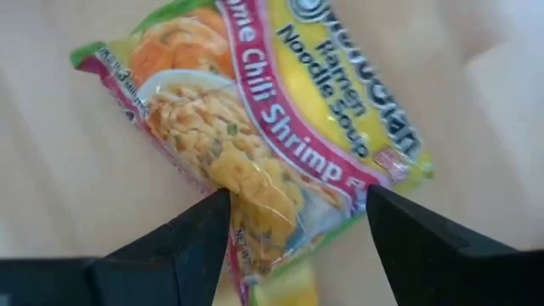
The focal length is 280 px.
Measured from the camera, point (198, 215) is 78 millimeters away.
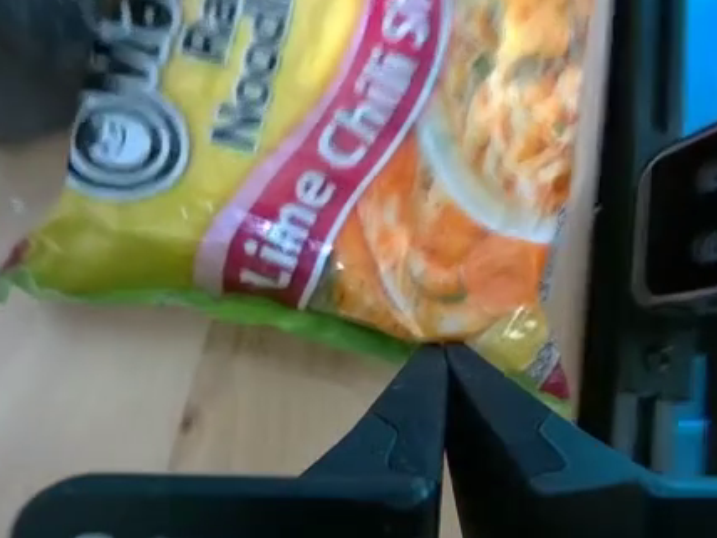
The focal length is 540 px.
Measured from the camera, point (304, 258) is 114 millimeters away.
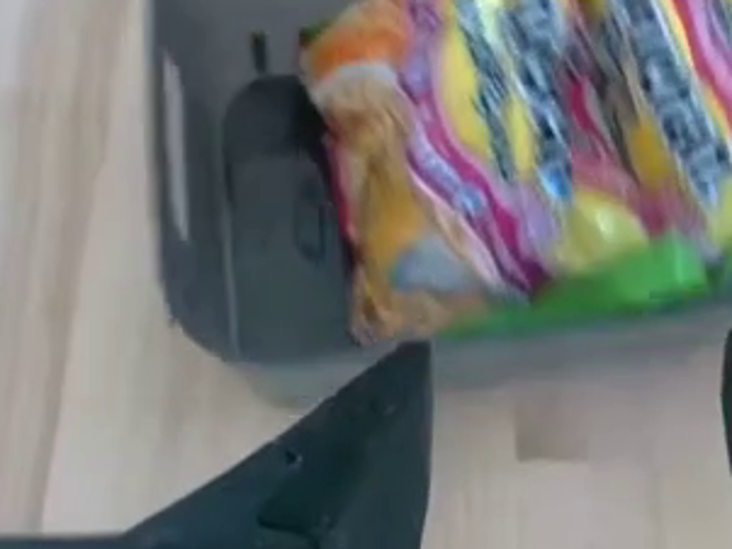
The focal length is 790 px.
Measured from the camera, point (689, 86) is 183 millimeters away.
